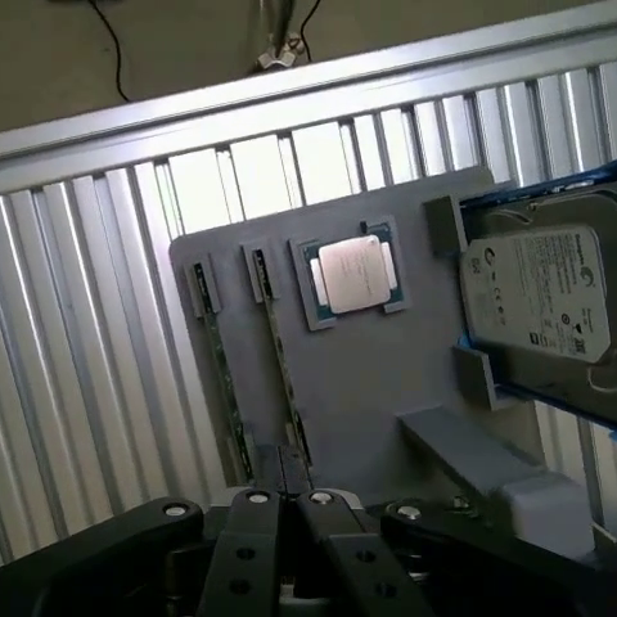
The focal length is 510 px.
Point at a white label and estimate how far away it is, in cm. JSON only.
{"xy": [532, 283], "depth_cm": 24.1}
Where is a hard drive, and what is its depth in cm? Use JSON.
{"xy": [554, 260], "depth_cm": 22.2}
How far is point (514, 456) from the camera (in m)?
0.229
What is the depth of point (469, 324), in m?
0.312
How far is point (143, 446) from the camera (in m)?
0.332
